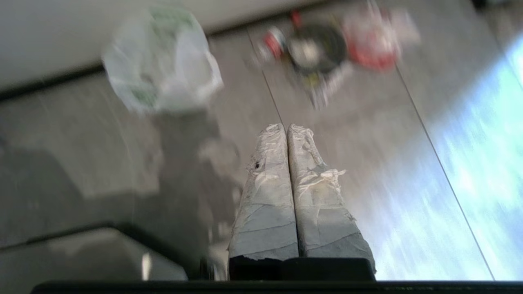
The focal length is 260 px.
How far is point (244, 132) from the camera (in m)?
0.771
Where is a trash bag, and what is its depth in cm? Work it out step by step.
Position in the image: (160, 64)
Opposite edges: (112, 85), (207, 43)
Span in pixels = √((207 − 112)² + (85 − 43)²) = 104 px
Physical span ≈ 23.7 cm
Depth = focal length × physical span / span in pixels = 260 × 23.7 / 104 = 59.2 cm
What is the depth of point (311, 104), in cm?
79.4
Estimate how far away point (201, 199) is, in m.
0.730
